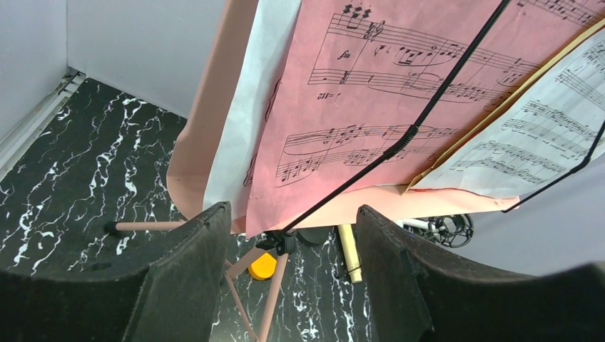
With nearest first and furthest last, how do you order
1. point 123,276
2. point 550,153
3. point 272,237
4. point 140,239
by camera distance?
point 123,276, point 550,153, point 272,237, point 140,239

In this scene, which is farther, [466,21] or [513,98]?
[513,98]

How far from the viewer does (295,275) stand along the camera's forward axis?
2.260 feet

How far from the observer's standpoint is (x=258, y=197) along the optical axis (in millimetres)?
162

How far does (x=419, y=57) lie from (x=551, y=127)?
7.79 inches

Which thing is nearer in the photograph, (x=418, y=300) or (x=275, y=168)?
(x=418, y=300)

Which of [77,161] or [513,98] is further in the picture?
[77,161]

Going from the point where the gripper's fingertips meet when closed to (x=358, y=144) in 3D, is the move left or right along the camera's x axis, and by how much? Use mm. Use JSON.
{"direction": "right", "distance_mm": 39}

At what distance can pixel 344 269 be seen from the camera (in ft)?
2.530

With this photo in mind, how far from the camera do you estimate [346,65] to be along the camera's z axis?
13.1cm

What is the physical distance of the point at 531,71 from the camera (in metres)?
0.184

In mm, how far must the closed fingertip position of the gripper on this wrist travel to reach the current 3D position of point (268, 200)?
24

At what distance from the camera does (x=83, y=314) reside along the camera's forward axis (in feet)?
0.169

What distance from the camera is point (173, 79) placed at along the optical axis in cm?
68.4

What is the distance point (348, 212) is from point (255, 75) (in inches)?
5.33

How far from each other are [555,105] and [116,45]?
72.4 cm

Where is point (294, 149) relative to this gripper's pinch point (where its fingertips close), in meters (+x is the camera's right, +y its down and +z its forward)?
(0.001, -0.030, 0.008)

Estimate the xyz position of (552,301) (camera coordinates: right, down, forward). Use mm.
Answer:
(33, 17, 40)

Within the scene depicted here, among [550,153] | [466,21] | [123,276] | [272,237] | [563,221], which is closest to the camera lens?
[123,276]

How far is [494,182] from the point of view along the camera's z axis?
31.3 cm

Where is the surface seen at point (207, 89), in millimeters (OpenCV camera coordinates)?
(-38, -36, 131)

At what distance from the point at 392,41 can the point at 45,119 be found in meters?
0.700

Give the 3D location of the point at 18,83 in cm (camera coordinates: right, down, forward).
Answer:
(-48.5, -15.7, 53.0)

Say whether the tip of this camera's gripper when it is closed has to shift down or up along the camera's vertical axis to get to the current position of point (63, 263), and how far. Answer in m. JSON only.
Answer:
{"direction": "down", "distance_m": 0.123}

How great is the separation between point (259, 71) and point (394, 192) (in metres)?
0.180

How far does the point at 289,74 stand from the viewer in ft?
0.393

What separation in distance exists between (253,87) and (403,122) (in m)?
0.105
